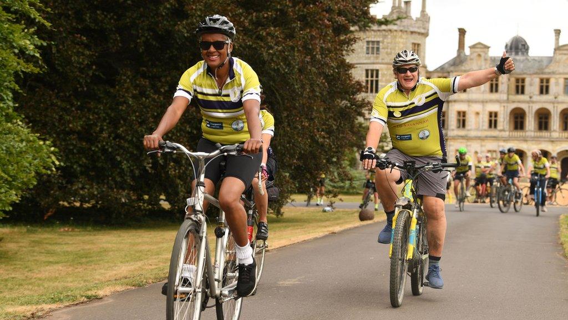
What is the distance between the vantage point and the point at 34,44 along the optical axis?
11.8 m

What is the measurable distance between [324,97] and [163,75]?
544 cm

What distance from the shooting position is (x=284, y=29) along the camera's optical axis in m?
18.7

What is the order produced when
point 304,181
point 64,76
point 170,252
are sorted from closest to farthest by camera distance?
1. point 170,252
2. point 64,76
3. point 304,181

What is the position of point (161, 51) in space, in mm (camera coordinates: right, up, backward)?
(-2802, 2461, -17703)

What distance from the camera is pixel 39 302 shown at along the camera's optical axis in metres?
7.01

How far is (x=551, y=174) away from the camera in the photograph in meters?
31.8

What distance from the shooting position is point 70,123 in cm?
1596

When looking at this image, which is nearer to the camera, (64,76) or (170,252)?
(170,252)

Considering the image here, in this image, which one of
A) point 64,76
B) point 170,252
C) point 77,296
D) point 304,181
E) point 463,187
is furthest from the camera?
point 463,187

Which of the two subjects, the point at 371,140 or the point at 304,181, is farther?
the point at 304,181

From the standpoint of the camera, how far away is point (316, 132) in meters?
19.2

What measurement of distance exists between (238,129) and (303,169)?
14.3 meters

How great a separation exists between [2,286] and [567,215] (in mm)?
18419

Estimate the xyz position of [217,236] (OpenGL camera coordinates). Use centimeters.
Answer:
(-48, -55, -560)

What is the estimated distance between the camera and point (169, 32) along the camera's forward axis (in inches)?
677

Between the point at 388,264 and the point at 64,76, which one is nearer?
the point at 388,264

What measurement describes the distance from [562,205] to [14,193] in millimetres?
27983

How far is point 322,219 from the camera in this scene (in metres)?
22.0

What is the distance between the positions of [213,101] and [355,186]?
133 ft

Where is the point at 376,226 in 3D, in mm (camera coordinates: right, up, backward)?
(2025, -1453, -17016)

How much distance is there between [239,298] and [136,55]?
12703mm

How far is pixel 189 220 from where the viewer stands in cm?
504
